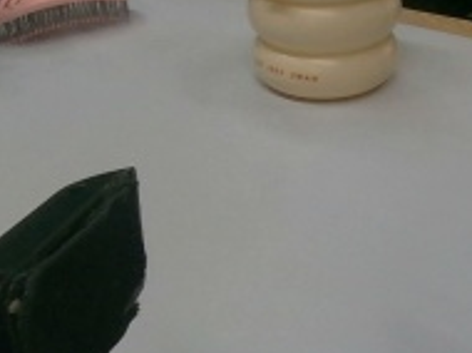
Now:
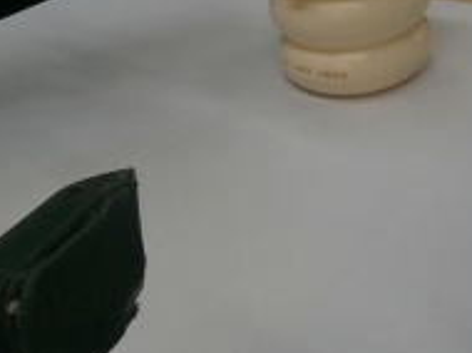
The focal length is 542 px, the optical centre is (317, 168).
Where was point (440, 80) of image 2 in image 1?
[404, 93]
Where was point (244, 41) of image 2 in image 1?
[218, 45]
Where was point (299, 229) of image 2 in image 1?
[266, 212]
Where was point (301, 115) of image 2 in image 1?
[271, 113]
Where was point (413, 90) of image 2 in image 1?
[378, 99]
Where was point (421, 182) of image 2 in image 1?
[383, 178]
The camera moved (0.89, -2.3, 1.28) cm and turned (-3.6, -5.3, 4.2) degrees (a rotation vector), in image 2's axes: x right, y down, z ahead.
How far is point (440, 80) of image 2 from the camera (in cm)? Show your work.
Match in image 1: (404, 93)
Lens distortion: small
Without the rotation = (404, 93) rotated by (3.6, 5.3, -4.2) degrees = (450, 48)
Disparity in y = 48 - 80 = -32 px
Pixels from centre = 48 - 168 = -120 px
Depth = (focal length * move down - pixels from centre * move ahead) / disparity = (542 * (-2.3) - (-120) * 1.28) / (-32) = (-1246.6 - (-153.6)) / (-32) = -1093 / (-32) = 34.2 cm
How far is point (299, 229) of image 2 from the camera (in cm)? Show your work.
Match in image 1: (266, 212)
Lens distortion: small
Without the rotation = (266, 212) rotated by (3.6, 5.3, -4.2) degrees = (318, 180)
Disparity in y = 180 - 229 = -49 px
Pixels from centre = 180 - 168 = 12 px
Depth = (focal length * move down - pixels from centre * move ahead) / disparity = (542 * (-2.3) - 12 * 1.28) / (-49) = (-1246.6 - 15.36) / (-49) = -1261.96 / (-49) = 25.8 cm
